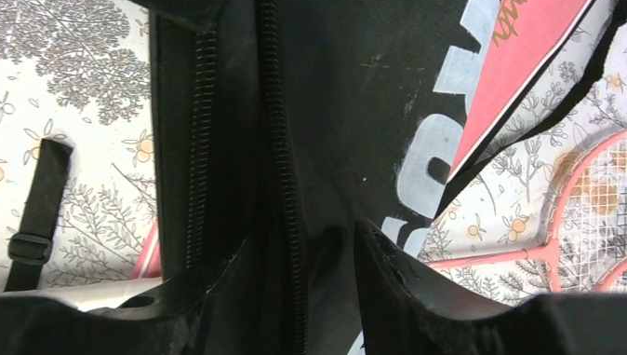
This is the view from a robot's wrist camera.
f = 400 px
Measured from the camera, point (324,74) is 12.4 cm away.
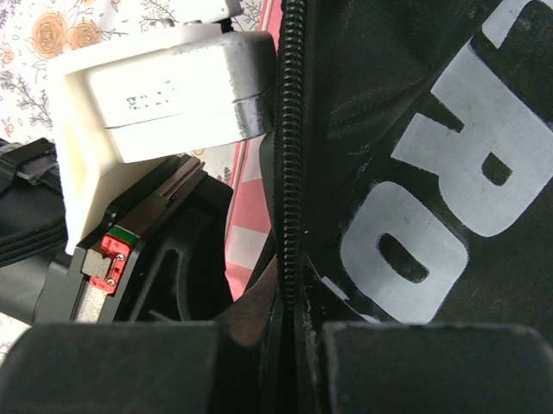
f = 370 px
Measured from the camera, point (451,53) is 21.0 cm away.
